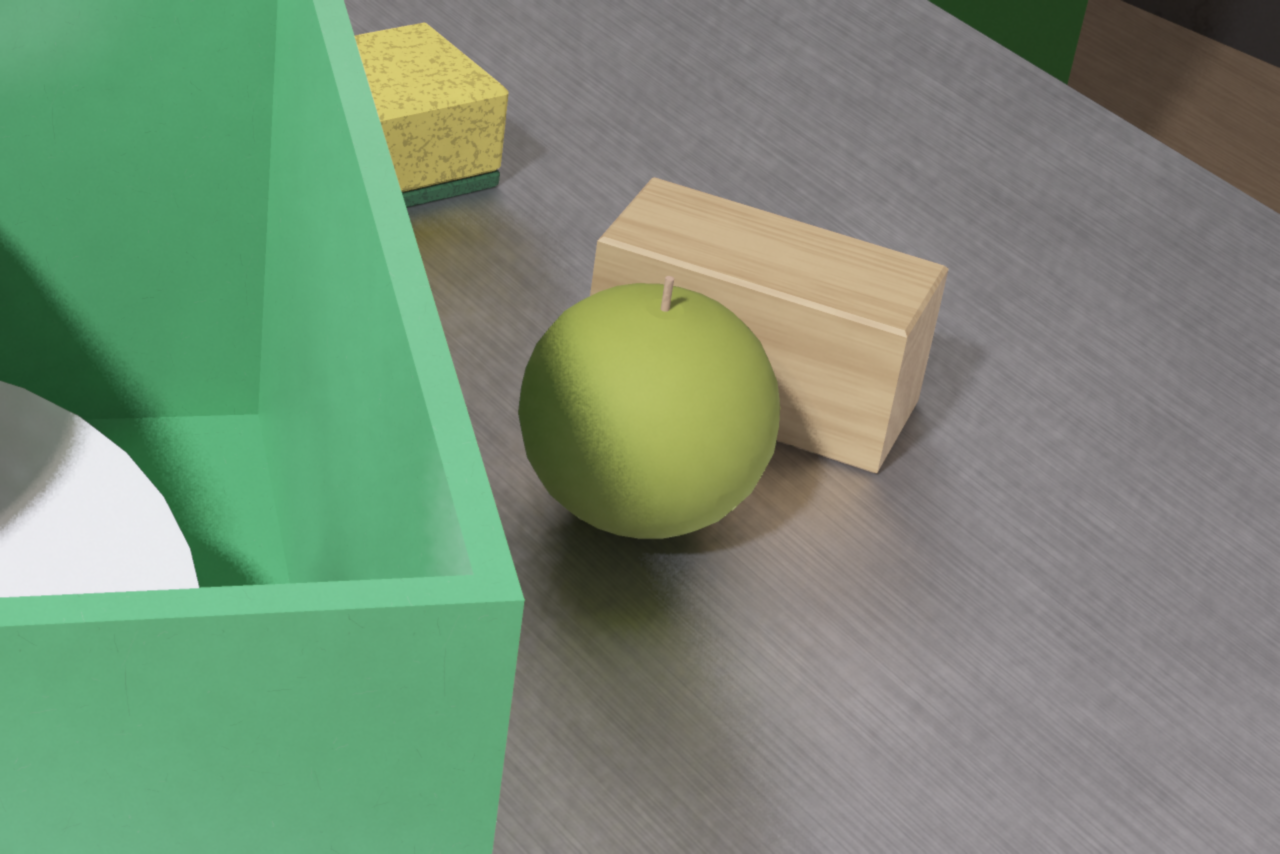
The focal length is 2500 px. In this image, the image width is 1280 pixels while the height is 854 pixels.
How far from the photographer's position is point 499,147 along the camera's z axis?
87.3 cm

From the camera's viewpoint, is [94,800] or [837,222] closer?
[94,800]

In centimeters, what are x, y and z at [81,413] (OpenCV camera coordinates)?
(-16.4, -0.4, 73.3)

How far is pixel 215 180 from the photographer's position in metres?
0.698

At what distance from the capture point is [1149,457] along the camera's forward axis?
795 millimetres

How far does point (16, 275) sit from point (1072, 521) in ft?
1.051

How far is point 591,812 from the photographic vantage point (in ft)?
2.068

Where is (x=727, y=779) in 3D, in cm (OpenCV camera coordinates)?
(2.3, 9.1, 64.7)

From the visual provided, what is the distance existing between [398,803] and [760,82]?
57.4 cm

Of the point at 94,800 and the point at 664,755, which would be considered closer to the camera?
the point at 94,800

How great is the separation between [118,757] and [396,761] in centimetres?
4.8

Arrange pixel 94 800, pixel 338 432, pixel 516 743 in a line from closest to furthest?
pixel 94 800
pixel 338 432
pixel 516 743

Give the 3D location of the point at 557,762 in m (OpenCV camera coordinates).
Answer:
(-0.021, 0.086, 0.644)

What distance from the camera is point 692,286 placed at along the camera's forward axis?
75.7cm

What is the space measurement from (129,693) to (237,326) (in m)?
0.320

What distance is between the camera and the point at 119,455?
2.011 ft

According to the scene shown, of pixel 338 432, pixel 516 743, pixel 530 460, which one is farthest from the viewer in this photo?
pixel 530 460

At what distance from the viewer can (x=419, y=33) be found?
0.887 metres

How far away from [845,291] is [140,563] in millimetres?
253

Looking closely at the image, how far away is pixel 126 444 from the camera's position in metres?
0.727

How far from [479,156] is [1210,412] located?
26.4 cm

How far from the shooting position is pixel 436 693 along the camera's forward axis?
434 mm

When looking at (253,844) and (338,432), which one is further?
(338,432)
